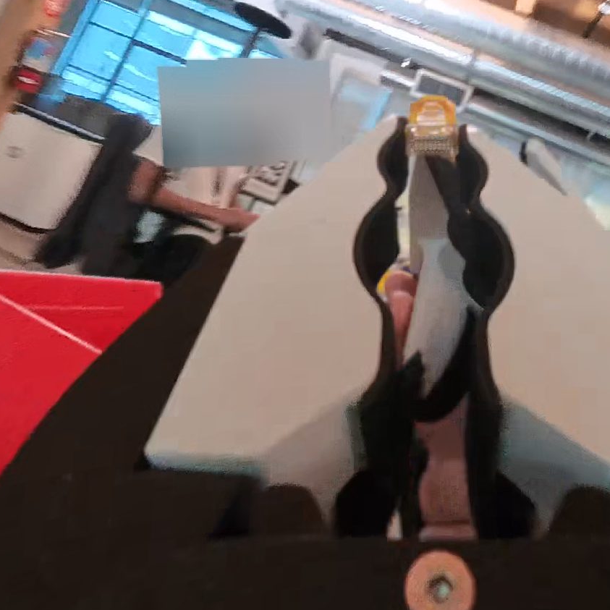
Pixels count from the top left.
Q: Say the depth of the spot at column 347, row 285. (Unit: cm) Round it. Leave out the unit.
A: 9
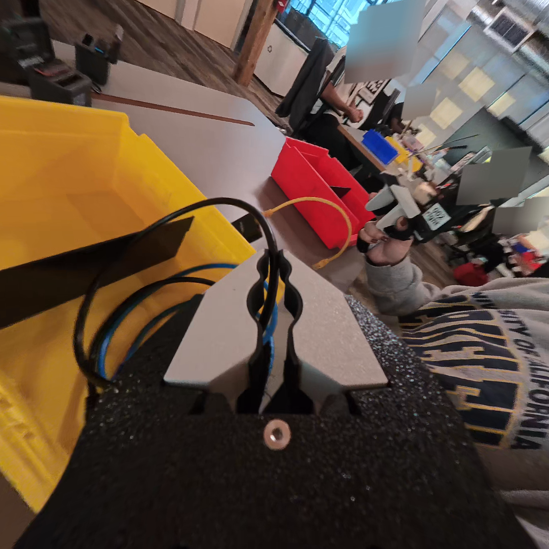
Q: Say the depth of the spot at column 282, row 375. (Unit: cm) Round it. Leave out the unit.
A: 31
